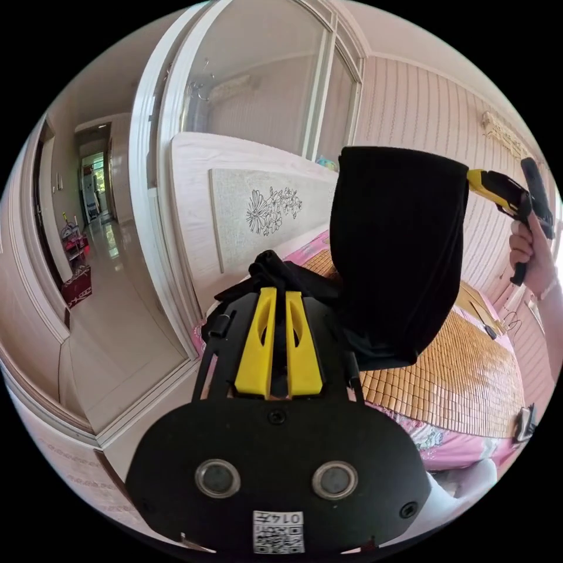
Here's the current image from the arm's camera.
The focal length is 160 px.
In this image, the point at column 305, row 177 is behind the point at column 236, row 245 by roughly twenty-five centimetres.
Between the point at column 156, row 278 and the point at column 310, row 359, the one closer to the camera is the point at column 310, row 359.
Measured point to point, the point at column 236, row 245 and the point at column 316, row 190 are seventy-five centimetres apart.
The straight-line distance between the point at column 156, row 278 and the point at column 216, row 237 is twenty-seven centimetres.
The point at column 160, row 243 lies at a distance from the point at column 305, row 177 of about eighty-two centimetres.
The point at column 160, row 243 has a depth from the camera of forty-four centimetres.
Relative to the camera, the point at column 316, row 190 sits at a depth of ninety-nine centimetres.
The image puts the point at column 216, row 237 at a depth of forty-nine centimetres.
